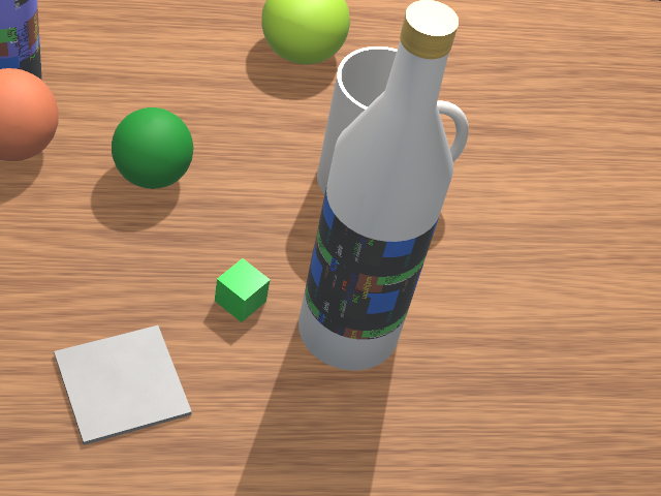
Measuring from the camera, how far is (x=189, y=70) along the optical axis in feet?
3.424

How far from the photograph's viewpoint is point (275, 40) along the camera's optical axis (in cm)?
103.3

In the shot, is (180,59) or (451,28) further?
(180,59)

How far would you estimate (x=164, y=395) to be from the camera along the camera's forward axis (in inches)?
32.80

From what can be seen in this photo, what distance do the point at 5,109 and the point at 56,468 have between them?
0.277 m

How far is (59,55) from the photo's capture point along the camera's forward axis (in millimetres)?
1033

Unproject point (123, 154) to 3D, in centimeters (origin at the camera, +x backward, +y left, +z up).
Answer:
(-91.3, 15.7, 7.1)

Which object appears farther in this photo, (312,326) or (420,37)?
(312,326)

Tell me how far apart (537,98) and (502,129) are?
0.189 feet

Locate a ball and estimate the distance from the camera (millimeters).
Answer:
(10, 115), 899 millimeters

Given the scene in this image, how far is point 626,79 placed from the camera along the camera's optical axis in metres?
1.120

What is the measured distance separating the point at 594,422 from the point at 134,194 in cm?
39.3

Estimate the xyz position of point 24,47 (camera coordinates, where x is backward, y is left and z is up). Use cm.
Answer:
(-94.8, 24.1, 15.8)

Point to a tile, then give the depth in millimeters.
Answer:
(121, 384), 833 millimeters

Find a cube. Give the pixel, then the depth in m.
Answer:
(242, 289), 0.870 m

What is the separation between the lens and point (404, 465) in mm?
831

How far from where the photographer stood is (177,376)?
84.4 cm

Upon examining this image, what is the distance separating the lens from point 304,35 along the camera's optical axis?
1.018m

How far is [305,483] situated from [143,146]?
283 millimetres

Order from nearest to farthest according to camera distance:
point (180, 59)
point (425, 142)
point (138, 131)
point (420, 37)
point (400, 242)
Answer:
point (420, 37)
point (425, 142)
point (400, 242)
point (138, 131)
point (180, 59)
